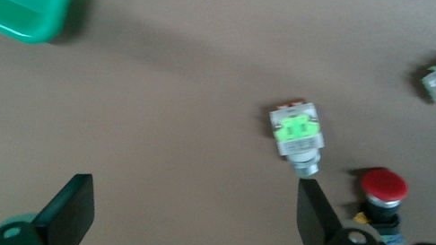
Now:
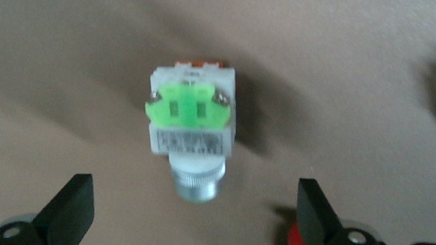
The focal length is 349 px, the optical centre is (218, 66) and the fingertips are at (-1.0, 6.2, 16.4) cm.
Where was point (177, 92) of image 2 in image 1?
[290, 122]
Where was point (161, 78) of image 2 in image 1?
[276, 116]
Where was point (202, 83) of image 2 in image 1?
[300, 115]
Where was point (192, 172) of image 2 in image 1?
[302, 161]
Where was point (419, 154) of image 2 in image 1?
[419, 120]
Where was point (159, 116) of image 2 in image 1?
[282, 136]
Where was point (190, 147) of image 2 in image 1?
[301, 147]
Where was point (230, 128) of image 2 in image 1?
[320, 133]
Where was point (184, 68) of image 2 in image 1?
[285, 108]
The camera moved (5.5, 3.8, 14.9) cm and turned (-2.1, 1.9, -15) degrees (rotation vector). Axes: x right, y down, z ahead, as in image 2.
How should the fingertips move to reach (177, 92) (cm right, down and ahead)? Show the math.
Match in image 1: (290, 122)
Lens distortion: small
With the camera's turn undone = (290, 122) rotated by (2.1, -1.9, 15) degrees = (263, 124)
Shift in x = 263 - 177 = 86 px
Pixels from centre = 263 - 218 = 45 px
Depth = (focal length × move right - pixels from centre × move ahead) / shift = (349 × 5.5 - 45 × 14.9) / 86 = (1919.5 - 670.5) / 86 = 1249 / 86 = 14.5 cm
Right of the camera = (x - centre x) × depth / focal length = (177 - 218) × 14.5 / 349 = -1.7 cm
Down from the camera = (y - centre y) × depth / focal length = (92 - 66) × 14.5 / 349 = 1.1 cm
Offset = (right, down, depth) - fingertips = (-1.7, 1.1, 14.5) - (-1.0, 6.2, 16.4) = (-0.7, -5.1, -1.9) cm
Would closing now pinch that exact spot? no
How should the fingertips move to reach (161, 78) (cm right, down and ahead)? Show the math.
Match in image 1: (276, 116)
Lens distortion: small
With the camera's turn undone = (276, 116) rotated by (2.1, -1.9, 15) degrees = (251, 115)
Shift in x = 251 - 161 = 90 px
Pixels from centre = 251 - 218 = 33 px
Depth = (focal length × move right - pixels from centre × move ahead) / shift = (349 × 5.5 - 33 × 14.9) / 90 = (1919.5 - 491.7) / 90 = 1427.8 / 90 = 15.9 cm
Right of the camera = (x - centre x) × depth / focal length = (161 - 218) × 15.9 / 349 = -2.6 cm
Down from the camera = (y - centre y) × depth / focal length = (78 - 66) × 15.9 / 349 = 0.5 cm
Offset = (right, down, depth) - fingertips = (-2.6, 0.5, 15.9) - (-1.0, 6.2, 16.4) = (-1.6, -5.7, -0.5) cm
Would closing now pinch that exact spot? no
